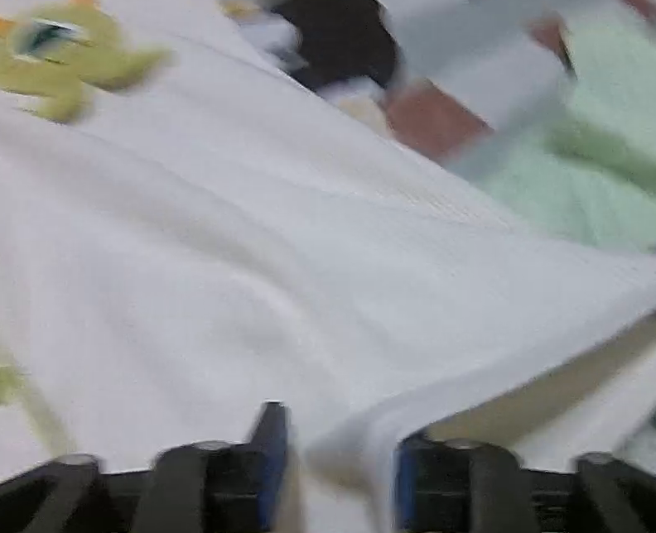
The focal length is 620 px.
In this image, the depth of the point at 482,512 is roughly 7.9 centimetres.
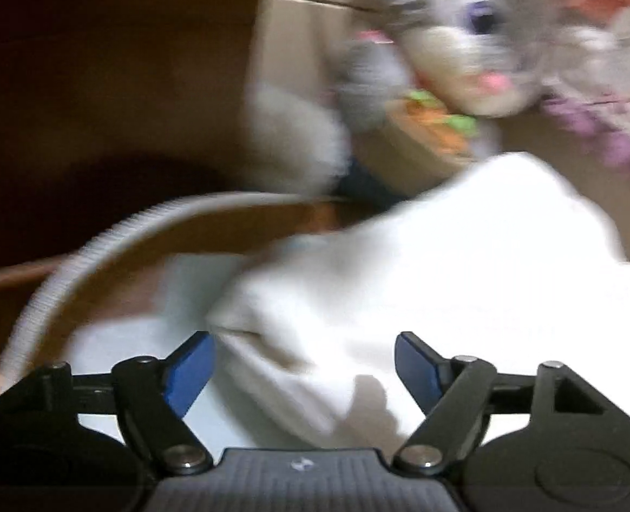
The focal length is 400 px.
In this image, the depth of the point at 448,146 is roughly 33.6 centimetres.
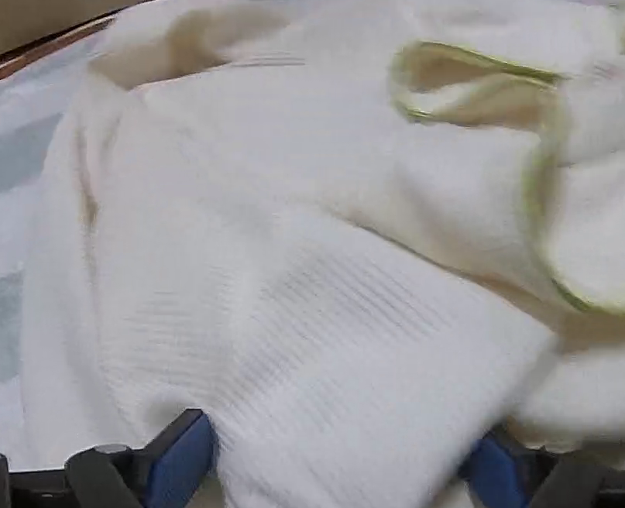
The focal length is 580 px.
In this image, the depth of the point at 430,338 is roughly 12.3 centimetres.
